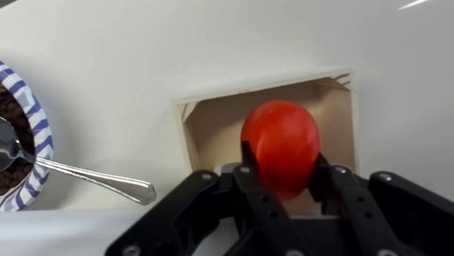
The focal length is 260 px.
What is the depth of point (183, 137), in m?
0.185
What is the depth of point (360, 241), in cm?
7.4
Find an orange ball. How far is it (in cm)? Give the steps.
Location: (279, 131)
Opposite edges: (264, 103), (306, 187)
Size in the image = sqrt((306 - 264)**2 + (187 - 103)**2) = 94 px
Actual size ~ 5.4 cm
Distance = focal length * actual size / size in the image = 260 * 5.4 / 94 = 14.9 cm
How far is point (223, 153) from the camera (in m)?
0.253
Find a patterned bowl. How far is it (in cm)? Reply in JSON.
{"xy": [21, 195], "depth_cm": 21.6}
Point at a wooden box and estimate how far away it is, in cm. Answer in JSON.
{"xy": [210, 114], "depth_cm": 24.4}
